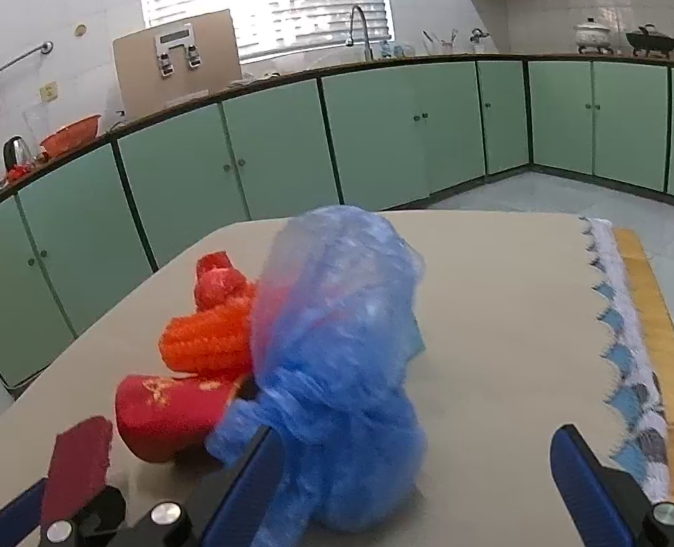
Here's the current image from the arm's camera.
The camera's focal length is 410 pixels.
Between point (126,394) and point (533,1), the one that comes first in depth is point (126,394).
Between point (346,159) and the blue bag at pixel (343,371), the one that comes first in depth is the blue bag at pixel (343,371).
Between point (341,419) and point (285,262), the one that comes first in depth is point (341,419).
